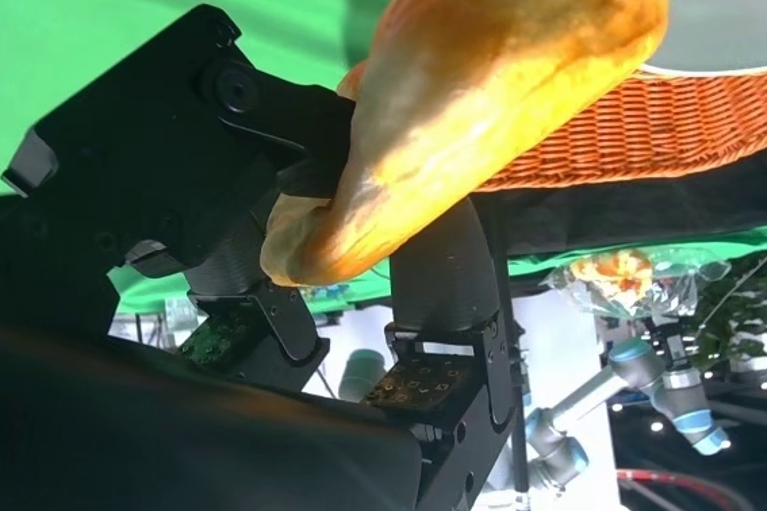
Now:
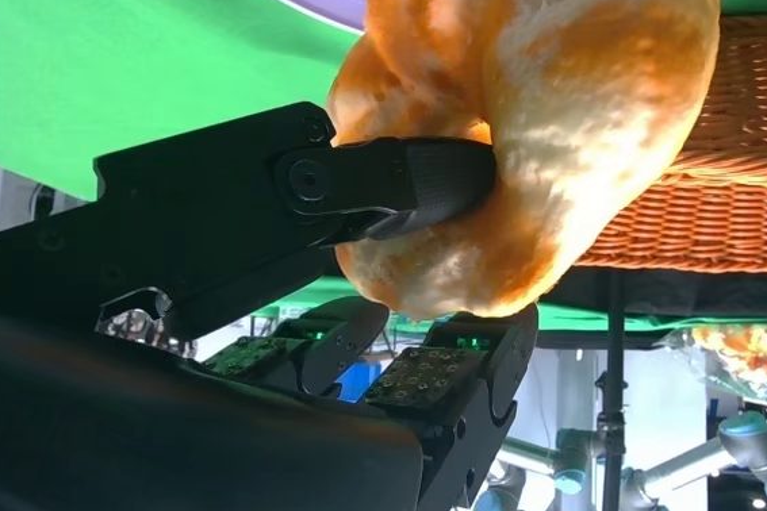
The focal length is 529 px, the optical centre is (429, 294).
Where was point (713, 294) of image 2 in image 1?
[582, 227]
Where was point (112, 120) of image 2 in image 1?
out of view
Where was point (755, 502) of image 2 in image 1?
[653, 426]
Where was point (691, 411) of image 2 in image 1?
[585, 348]
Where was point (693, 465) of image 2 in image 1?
[591, 394]
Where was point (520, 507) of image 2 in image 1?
hidden
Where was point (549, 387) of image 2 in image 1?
hidden
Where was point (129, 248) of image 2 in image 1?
on the gripper
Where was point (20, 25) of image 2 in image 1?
out of view
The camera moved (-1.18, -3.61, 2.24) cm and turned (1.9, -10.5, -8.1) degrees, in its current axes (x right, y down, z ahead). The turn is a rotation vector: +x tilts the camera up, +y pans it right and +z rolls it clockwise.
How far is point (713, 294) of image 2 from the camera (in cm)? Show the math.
Same point in image 1: (582, 227)
Lens distortion: small
With the camera's turn undone = (582, 227) rotated by (-1.9, 10.5, 8.1) degrees = (701, 271)
Shift in y = 271 - 294 = -23 px
Pixels from centre = 271 - 294 = -23 px
Depth = (focal length * move down - pixels from centre * move ahead) / shift = (529 * (-3.61) - (-23) * 2.24) / (-23) = (-1909.69 - (-51.52)) / (-23) = -1858.17 / (-23) = 80.8 cm
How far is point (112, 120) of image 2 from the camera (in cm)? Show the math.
Same point in image 1: out of view, so can't triangulate
Depth: about 34.0 cm
